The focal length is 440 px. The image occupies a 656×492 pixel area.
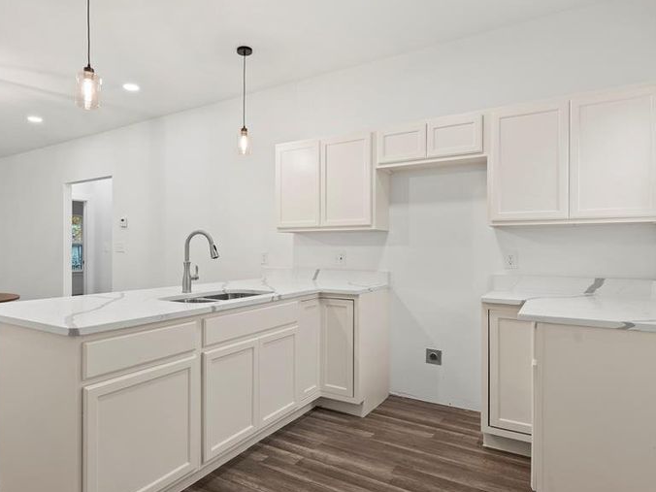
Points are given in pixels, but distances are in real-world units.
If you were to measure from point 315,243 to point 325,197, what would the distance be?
0.54 metres

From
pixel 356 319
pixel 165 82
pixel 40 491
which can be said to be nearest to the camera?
pixel 40 491

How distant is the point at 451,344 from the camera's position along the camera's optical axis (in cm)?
325

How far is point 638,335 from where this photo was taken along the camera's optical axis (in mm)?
1754

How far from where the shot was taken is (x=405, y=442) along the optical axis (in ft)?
8.62

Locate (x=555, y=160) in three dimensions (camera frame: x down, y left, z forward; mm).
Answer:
(-491, -1300, 2663)

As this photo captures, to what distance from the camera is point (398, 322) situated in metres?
3.44

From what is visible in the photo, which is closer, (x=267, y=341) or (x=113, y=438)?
(x=113, y=438)

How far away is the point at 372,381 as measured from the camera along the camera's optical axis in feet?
10.3

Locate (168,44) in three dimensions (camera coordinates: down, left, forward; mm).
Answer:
(-1487, 1182, 3134)

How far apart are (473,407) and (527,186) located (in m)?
1.56

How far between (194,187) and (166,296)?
7.49ft

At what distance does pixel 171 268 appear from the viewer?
4678 millimetres

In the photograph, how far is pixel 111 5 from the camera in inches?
102

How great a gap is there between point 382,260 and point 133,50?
8.22ft

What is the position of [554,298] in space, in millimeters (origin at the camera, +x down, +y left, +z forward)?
(301, -1276, 2613)

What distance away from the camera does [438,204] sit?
3296 mm

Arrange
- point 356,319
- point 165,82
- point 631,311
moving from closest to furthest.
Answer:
point 631,311, point 356,319, point 165,82

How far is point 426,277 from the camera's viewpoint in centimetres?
334

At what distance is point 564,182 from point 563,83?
0.74 metres

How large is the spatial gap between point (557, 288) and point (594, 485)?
133 cm

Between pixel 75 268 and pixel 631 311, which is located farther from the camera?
pixel 75 268

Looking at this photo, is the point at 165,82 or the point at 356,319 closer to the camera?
the point at 356,319
